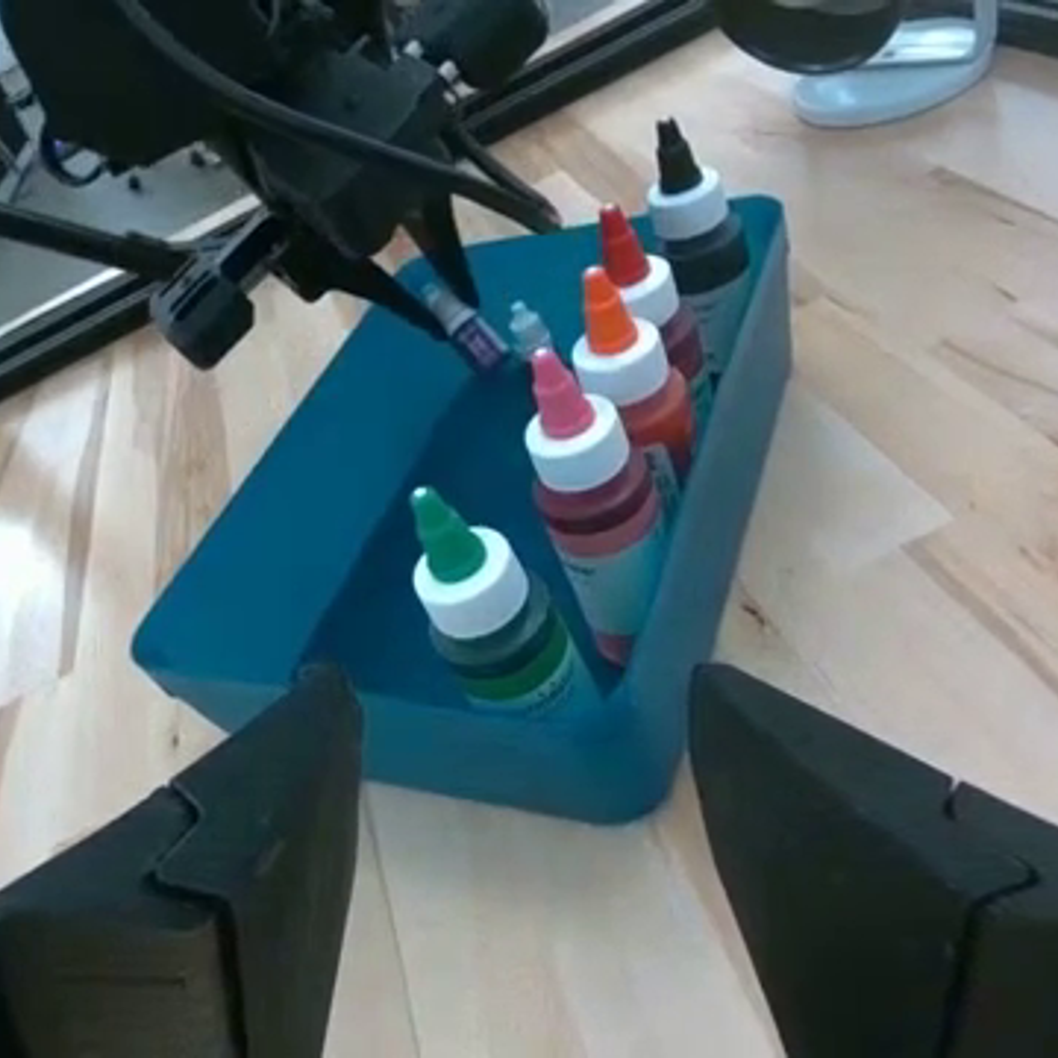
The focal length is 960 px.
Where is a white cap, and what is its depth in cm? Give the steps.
Location: (474, 603)
Opposite edges: (427, 611), (514, 561)
Apparent size = √((514 - 427)² + (611 - 561)²) = 100 px
Physical size ≈ 2.6 cm
Distance from the camera = focal length × physical size / apparent size = 960 × 2.6 / 100 = 25.0 cm
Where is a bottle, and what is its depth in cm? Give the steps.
Location: (598, 501)
Opposite edges: (547, 522), (650, 478)
Apparent size = √((650 - 547)² + (522 - 478)²) = 112 px
Physical size ≈ 3.2 cm
Distance from the camera = focal length × physical size / apparent size = 960 × 3.2 / 112 = 27.4 cm
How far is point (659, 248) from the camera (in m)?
0.362
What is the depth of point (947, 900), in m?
0.060
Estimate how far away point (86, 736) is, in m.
0.421
